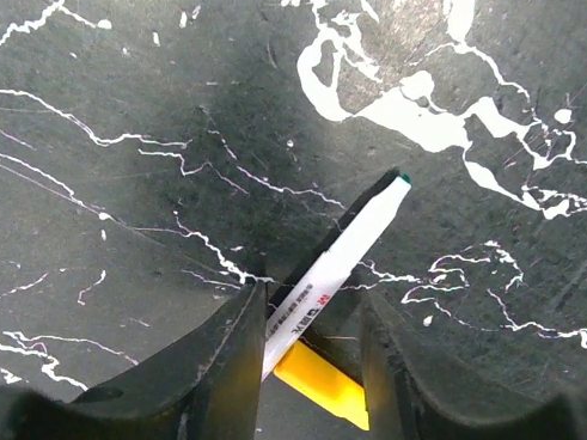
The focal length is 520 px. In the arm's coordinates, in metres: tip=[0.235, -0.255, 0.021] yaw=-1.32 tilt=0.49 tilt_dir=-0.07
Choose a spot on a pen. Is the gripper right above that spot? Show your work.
Pen: at (328, 274)
Spot straight below the gripper: (310, 299)
Error right in the image: about 0.005 m
Error up in the image: about 0.007 m
Image right, in the arm's axes = (cos(yaw), sin(yaw)) = (cos(-1.32), sin(-1.32)) = (0.248, -0.969)
Image up, in the arm's axes = (-sin(yaw), cos(yaw)) = (0.969, 0.248)
Move = error right * image right + error up * image up = 0.005 * (0.248, -0.969) + 0.007 * (0.969, 0.248) = (0.008, -0.003) m
New position = tip + move = (0.235, -0.255) + (0.008, -0.003) = (0.243, -0.258) m
Length of the move = sqrt(0.008^2 + (-0.003)^2) = 0.009 m
Lined up (within 0.02 m)? 0.009 < 0.02, so yes
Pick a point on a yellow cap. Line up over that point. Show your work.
Yellow cap: at (303, 370)
Spot straight below the gripper: (310, 299)
Error right in the image: about -0.003 m
Error up in the image: about -0.023 m
Image right, in the arm's axes = (cos(yaw), sin(yaw)) = (cos(-1.32), sin(-1.32)) = (0.248, -0.969)
Image up, in the arm's axes = (-sin(yaw), cos(yaw)) = (0.969, 0.248)
Move = error right * image right + error up * image up = -0.003 * (0.248, -0.969) + (-0.023) * (0.969, 0.248) = (-0.023, -0.003) m
New position = tip + move = (0.235, -0.255) + (-0.023, -0.003) = (0.212, -0.258) m
Length of the move = sqrt((-0.023)^2 + (-0.003)^2) = 0.023 m
Lined up already (within 0.02 m)? 0.023 >= 0.02, so no
